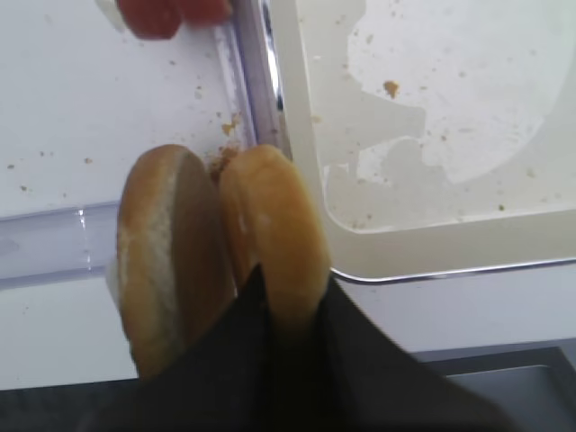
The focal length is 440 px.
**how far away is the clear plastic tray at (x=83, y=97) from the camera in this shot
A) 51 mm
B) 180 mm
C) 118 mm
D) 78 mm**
B)

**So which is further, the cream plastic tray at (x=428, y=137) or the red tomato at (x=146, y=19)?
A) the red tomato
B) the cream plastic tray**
B)

